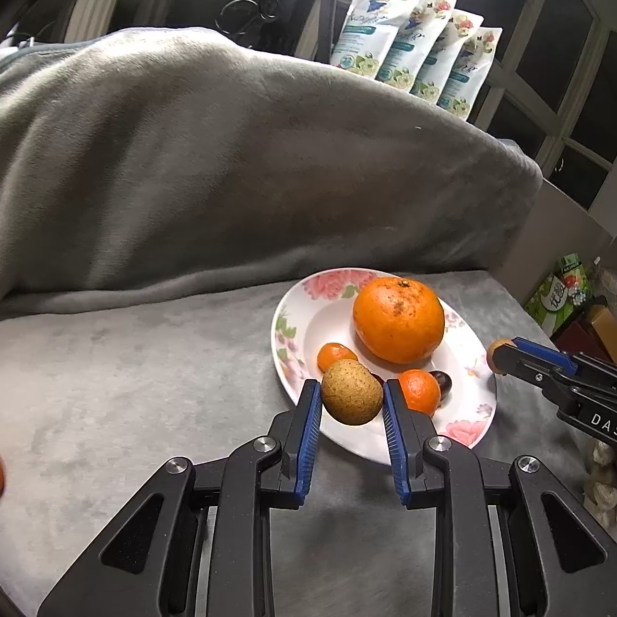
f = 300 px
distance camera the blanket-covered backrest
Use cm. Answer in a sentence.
That's 16.8 centimetres.
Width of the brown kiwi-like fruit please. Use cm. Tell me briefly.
2.7 centimetres
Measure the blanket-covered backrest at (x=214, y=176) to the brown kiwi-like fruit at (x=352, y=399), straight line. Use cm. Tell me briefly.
Somewhere around 16.6 centimetres.
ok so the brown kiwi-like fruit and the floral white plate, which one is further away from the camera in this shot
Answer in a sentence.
The floral white plate is further.
